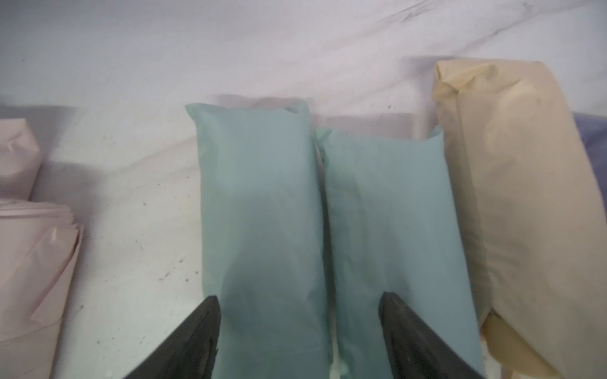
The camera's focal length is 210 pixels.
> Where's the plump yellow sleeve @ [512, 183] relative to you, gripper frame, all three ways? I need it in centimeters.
Right by 11.4 cm; up by 3.8 cm; forward by 4.2 cm.
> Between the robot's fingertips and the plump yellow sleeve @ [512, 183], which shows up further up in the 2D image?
The plump yellow sleeve @ [512, 183].
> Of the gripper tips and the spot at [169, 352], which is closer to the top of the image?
The gripper tips.
